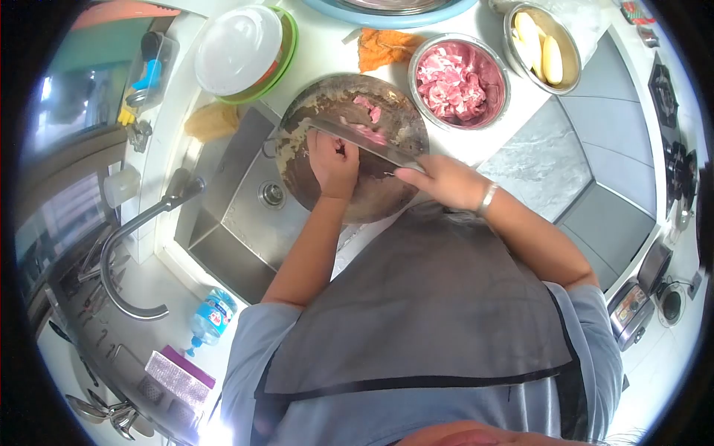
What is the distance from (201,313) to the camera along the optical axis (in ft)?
1.93

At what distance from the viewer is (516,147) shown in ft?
3.68

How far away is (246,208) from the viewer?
775 mm

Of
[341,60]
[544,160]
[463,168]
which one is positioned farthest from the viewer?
[544,160]

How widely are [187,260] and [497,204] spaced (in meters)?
0.93

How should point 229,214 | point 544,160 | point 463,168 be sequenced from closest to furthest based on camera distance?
1. point 463,168
2. point 229,214
3. point 544,160

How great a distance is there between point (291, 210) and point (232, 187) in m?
0.24

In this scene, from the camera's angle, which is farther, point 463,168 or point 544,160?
point 544,160

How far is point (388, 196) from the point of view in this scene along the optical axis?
0.42m

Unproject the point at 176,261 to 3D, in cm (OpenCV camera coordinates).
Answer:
(-73.1, 15.8, 64.8)

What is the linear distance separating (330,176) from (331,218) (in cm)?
6.9

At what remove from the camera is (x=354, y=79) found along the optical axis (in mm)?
343

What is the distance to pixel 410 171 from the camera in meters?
0.32

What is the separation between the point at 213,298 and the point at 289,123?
63.7 cm

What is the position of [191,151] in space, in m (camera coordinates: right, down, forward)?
(-0.471, -0.185, 0.466)

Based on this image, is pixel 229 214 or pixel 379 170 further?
pixel 229 214

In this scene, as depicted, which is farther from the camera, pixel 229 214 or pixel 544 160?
pixel 544 160

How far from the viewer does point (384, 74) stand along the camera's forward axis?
1.204ft

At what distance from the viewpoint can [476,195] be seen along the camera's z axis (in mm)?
271

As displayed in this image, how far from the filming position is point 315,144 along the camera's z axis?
35.0 centimetres

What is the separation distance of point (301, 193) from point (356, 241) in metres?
0.17

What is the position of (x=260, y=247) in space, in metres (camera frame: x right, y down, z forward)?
(-0.425, 0.110, 0.846)

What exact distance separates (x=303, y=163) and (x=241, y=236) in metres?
0.59
